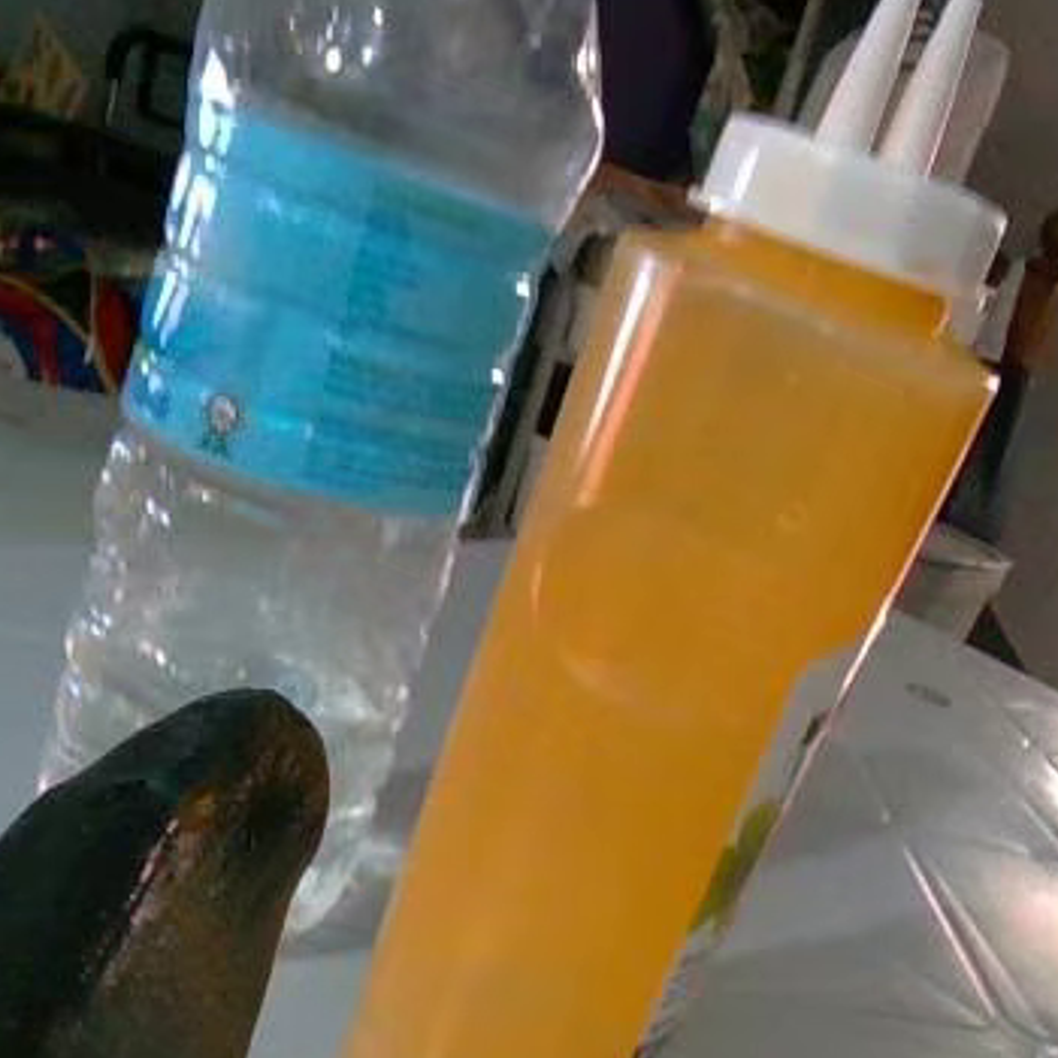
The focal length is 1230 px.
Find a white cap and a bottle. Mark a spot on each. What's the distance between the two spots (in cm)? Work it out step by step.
White cap: pixel (811, 191), depth ≈ 14.5 cm
Bottle: pixel (772, 412), depth ≈ 14.5 cm
Gap in the image plane ≈ 2.7 cm
Depth gap = 14.5 − 14.5 = 0.0 cm
Distance = √(gap in the image plane² + depth gap²) = √(2.7² + 0.0²) = 2.7 cm
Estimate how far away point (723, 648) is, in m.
0.157
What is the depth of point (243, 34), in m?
0.184
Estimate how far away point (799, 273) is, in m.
0.146
